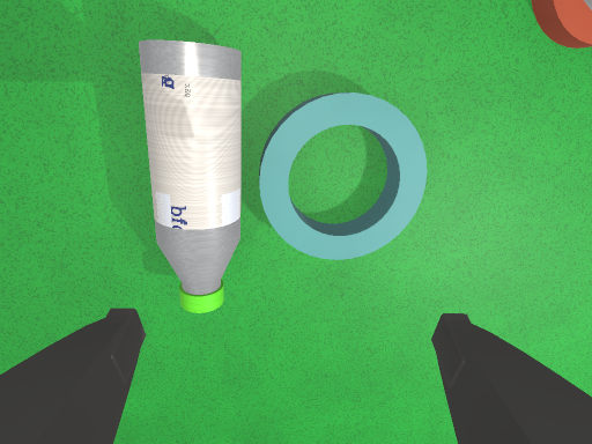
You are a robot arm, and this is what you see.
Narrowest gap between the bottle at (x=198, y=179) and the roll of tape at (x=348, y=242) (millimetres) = 12
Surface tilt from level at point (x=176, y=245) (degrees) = 22
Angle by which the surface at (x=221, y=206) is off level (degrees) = 39
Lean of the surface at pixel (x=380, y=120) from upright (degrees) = 90
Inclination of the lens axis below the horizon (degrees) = 68
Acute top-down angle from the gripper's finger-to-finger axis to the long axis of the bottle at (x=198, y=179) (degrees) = 88
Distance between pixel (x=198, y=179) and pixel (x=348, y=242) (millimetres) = 113
